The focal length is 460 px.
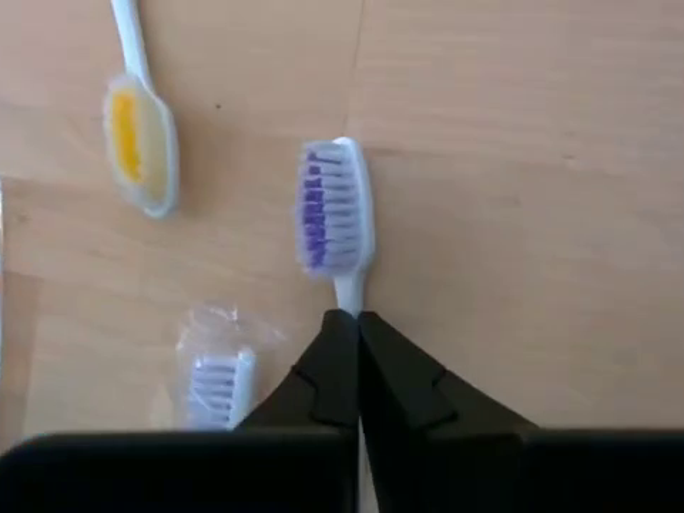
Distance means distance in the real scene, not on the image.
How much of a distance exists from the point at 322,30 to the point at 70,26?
0.07 m

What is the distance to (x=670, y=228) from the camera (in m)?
0.10

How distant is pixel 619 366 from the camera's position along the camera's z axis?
10.3cm

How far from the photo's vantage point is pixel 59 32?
0.12 metres

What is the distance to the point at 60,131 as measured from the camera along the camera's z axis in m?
0.12

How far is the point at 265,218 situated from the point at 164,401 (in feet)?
0.18

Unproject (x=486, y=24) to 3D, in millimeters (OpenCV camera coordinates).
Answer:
(32, -51, 104)

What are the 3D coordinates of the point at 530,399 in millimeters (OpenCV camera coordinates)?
(42, 32, 106)

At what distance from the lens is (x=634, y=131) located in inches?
3.99

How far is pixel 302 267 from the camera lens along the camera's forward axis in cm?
10.9

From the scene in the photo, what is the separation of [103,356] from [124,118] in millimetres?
61

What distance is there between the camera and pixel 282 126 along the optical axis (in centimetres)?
11.0

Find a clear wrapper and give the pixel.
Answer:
(218,384)

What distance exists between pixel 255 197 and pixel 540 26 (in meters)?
0.07

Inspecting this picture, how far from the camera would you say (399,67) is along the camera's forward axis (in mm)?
106
